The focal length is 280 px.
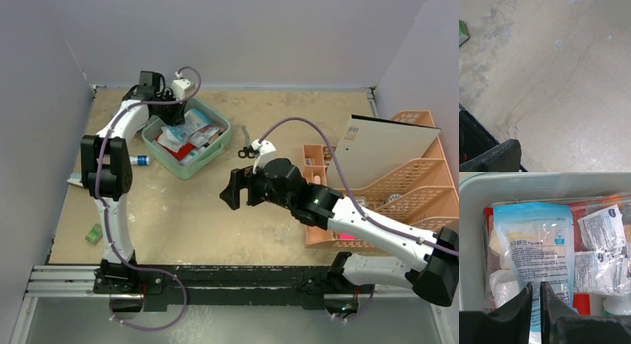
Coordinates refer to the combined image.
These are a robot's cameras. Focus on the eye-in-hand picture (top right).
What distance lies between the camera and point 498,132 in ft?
1.522

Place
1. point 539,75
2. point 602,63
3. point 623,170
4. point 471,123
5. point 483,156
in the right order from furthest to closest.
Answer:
point 471,123
point 539,75
point 602,63
point 623,170
point 483,156

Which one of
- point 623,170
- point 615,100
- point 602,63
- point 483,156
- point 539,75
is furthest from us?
point 539,75

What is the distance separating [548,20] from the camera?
44.3cm

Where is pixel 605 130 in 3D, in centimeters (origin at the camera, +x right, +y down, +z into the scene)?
(7.7, 5.8, 35.1)

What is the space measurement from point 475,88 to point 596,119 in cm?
24.1

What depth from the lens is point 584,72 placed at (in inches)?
15.19

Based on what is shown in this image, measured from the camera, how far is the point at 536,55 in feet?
1.455

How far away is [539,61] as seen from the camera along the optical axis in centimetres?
43.9

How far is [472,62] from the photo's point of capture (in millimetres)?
531

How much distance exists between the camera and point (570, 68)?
1.316 feet

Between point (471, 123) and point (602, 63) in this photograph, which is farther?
point (471, 123)

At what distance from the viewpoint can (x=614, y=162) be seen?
334 millimetres

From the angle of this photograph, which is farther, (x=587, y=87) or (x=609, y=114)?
(x=587, y=87)

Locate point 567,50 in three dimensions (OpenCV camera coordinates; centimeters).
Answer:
(3.4, -5.0, 41.0)

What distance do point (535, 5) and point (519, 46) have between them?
0.069 metres

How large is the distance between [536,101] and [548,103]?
2.3cm

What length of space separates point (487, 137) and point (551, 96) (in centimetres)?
13.5

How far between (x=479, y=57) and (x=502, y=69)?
0.206 feet

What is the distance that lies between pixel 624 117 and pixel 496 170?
0.248 metres

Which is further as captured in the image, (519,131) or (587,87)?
(519,131)

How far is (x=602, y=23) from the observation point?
383 millimetres

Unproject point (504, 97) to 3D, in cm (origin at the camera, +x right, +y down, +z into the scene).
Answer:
(-6.2, 1.9, 46.8)
